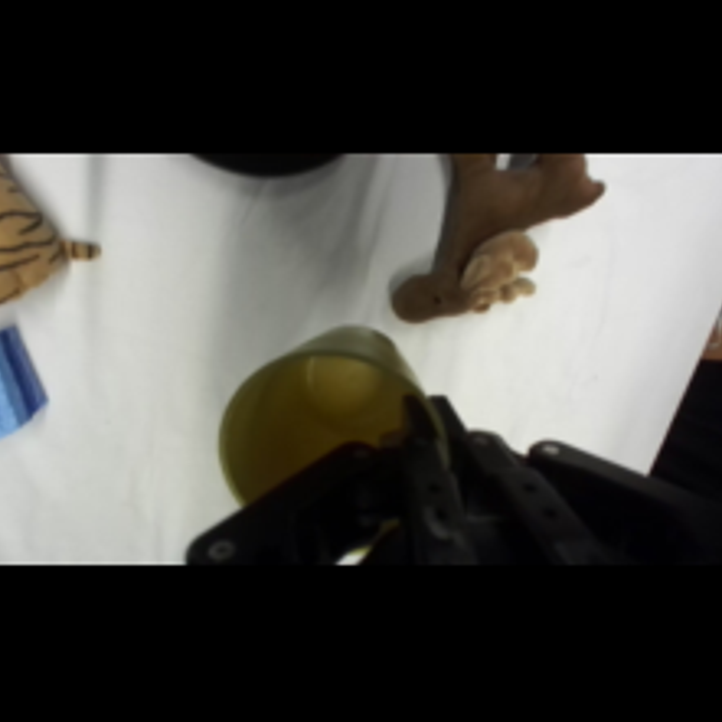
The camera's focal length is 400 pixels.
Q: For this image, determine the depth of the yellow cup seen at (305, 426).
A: 192 mm
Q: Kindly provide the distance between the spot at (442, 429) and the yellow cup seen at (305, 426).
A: 86 mm
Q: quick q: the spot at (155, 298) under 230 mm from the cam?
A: Nope
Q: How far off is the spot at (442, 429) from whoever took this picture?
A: 125 mm
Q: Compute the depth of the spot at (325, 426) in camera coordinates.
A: 202 mm
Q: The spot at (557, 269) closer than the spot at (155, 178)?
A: Nope
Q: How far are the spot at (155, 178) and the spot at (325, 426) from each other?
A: 232 mm
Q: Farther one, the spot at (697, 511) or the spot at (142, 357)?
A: The spot at (142, 357)
